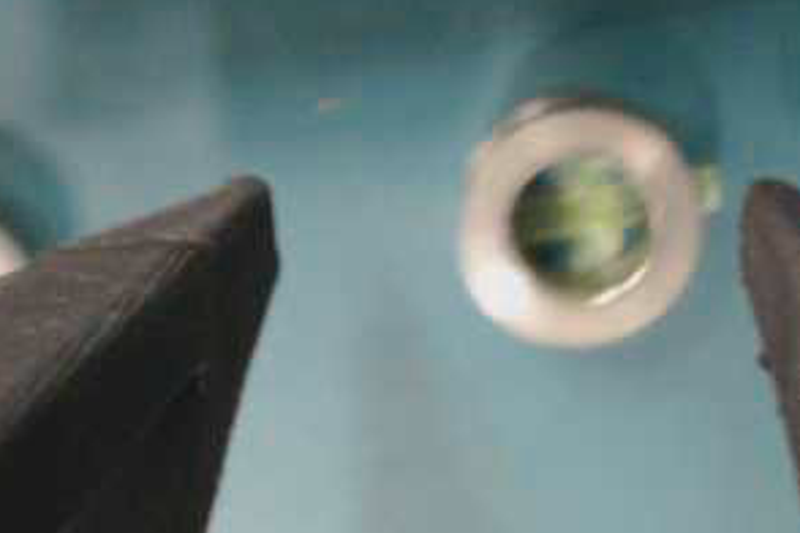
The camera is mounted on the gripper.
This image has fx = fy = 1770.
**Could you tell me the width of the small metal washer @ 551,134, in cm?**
2.5 centimetres

